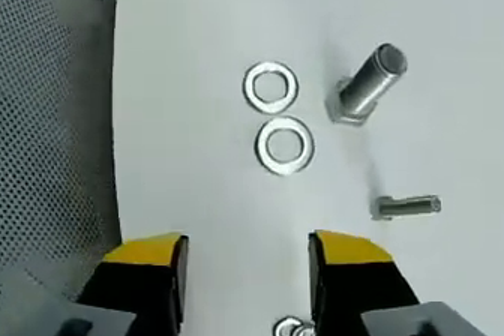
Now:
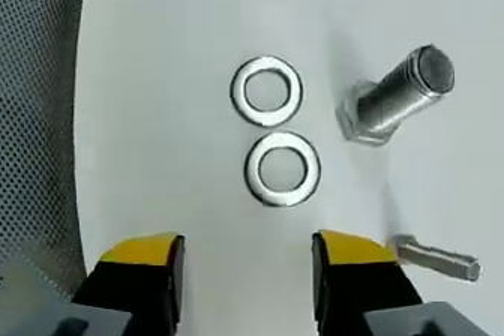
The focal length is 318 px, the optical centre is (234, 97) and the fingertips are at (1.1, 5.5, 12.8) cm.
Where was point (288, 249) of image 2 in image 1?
[290, 218]
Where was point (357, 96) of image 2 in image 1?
[341, 89]
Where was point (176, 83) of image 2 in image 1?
[198, 81]
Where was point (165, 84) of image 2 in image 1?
[190, 83]
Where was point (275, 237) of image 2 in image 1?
[279, 206]
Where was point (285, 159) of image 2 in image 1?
[287, 138]
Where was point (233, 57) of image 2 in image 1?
[241, 61]
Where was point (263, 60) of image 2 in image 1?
[266, 64]
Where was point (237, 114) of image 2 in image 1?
[248, 104]
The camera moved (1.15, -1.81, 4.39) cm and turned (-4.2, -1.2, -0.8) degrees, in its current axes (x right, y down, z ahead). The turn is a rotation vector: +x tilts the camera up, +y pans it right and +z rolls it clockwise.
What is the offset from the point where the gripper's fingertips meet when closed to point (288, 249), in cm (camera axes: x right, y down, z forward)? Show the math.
Match in image 1: (290, 218)
Lens distortion: too large to triangulate
Depth ~ 13.6 cm
Right of the camera ~ 2.6 cm
Down from the camera ~ 7.2 cm
From the fingertips = (right, down, depth) - fingertips = (2.6, 7.2, 13.6) - (1.1, 5.5, 12.8) = (1.5, 1.7, 0.8) cm
If I closed now, would that point be between the fingertips? maybe
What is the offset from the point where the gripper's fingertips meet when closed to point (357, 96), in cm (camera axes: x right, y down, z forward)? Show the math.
Match in image 1: (341, 89)
Lens distortion: small
Without the rotation = (341, 89) rotated by (4.2, 1.2, 0.8) degrees = (349, 67)
Shift in y = 67 - 96 = -29 px
Pixels from centre = 67 - 97 = -30 px
Depth = (focal length * move down - pixels from centre * move ahead) / shift = (318 * (-1.81) - (-30) * 4.39) / (-29) = (-575.58 - (-131.7)) / (-29) = -443.88 / (-29) = 15.3 cm
Right of the camera ~ 6.3 cm
Down from the camera ~ 0.0 cm
From the fingertips = (right, down, depth) - fingertips = (6.3, 0.0, 15.3) - (1.1, 5.5, 12.8) = (5.2, -5.5, 2.5) cm
If I closed now, would that point be between the fingertips? no
